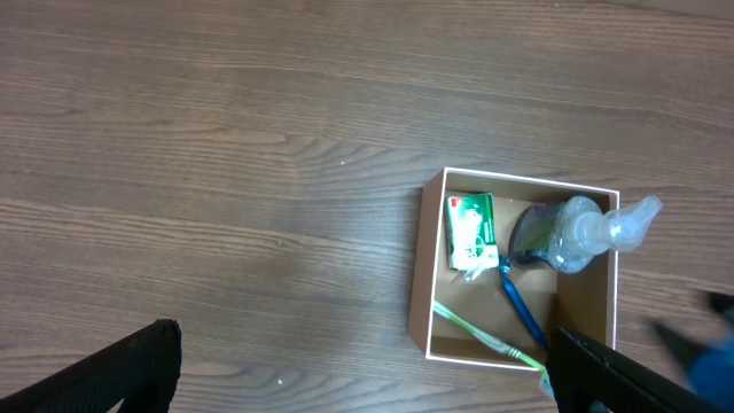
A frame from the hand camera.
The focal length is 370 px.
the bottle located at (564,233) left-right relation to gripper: right
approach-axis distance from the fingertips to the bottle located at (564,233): 245 millimeters
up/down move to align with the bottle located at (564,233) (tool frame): down by 110 millimeters
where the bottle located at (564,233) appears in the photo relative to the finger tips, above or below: above
